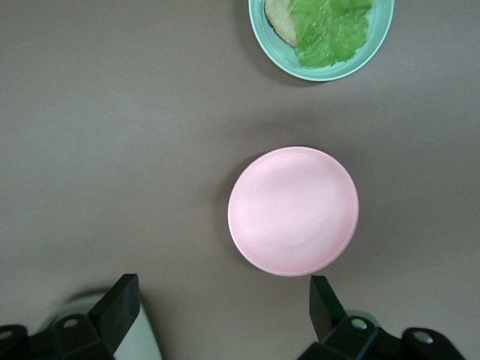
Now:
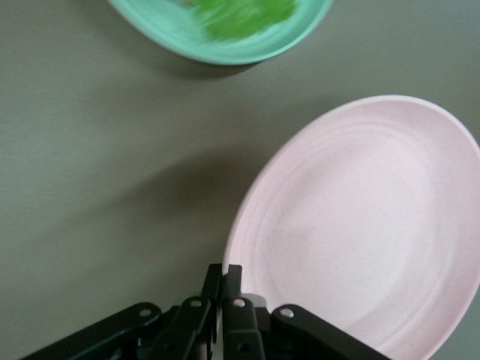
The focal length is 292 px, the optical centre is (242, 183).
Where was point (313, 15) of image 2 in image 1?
[365, 59]
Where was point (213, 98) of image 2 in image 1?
[296, 97]
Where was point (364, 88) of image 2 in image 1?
[395, 109]
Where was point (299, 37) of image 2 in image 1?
[353, 71]
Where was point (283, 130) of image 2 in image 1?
[334, 123]
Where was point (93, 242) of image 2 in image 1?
[216, 159]
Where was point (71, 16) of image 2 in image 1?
[237, 46]
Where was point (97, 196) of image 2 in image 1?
[225, 135]
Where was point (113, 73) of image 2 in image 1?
[249, 75]
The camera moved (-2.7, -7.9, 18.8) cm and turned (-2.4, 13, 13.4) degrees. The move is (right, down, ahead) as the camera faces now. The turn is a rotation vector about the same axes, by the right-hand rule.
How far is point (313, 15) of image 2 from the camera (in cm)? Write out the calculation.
In image 1: (365, 59)
Lens distortion: small
Without the rotation = (365, 59) rotated by (2.4, -13, -13.4) degrees = (263, 35)
Parallax in x = 263 - 313 = -50 px
Pixels from centre = 263 - 242 = 21 px
Depth = (focal length * move right - pixels from centre * move ahead) / parallax = (292 * (-2.7) - 21 * 18.8) / (-50) = (-788.4 - 394.8) / (-50) = -1183.2 / (-50) = 23.7 cm
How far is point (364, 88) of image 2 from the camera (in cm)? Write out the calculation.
In image 1: (395, 109)
Lens distortion: small
Without the rotation = (395, 109) rotated by (2.4, -13, -13.4) degrees = (300, 78)
Parallax in x = 300 - 364 = -64 px
Pixels from centre = 300 - 242 = 58 px
Depth = (focal length * move right - pixels from centre * move ahead) / parallax = (292 * (-2.7) - 58 * 18.8) / (-64) = (-788.4 - 1090.4) / (-64) = -1878.8 / (-64) = 29.4 cm
